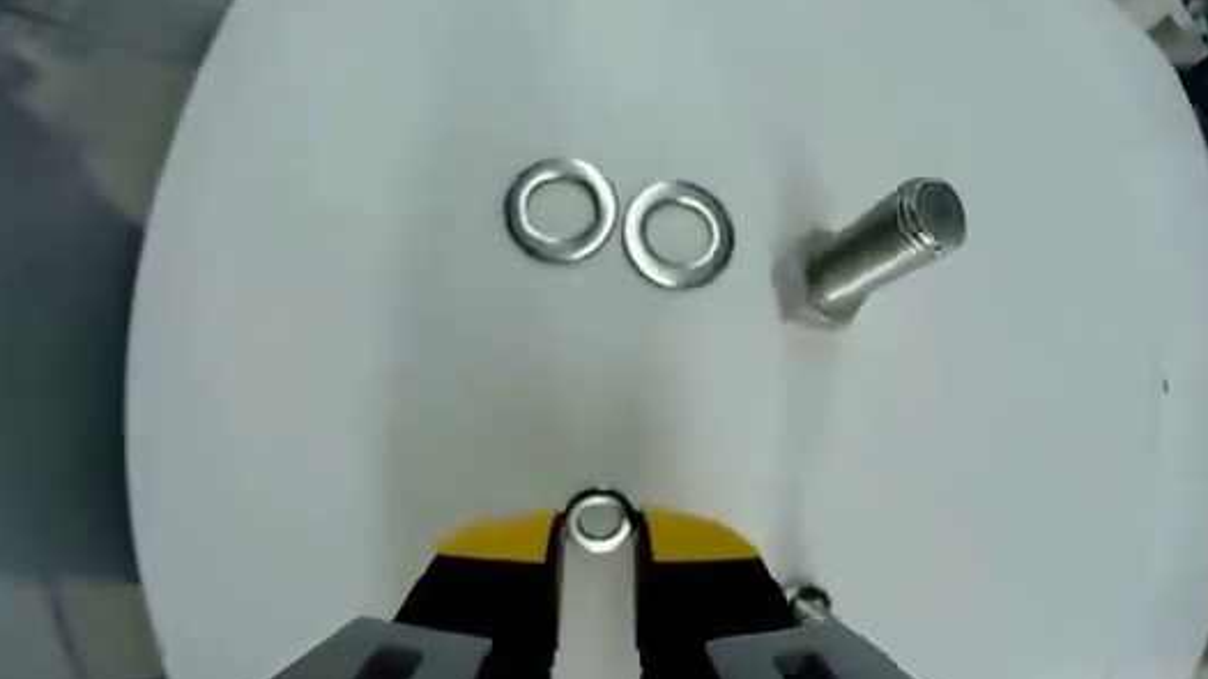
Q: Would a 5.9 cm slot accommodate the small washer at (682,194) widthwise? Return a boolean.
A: True
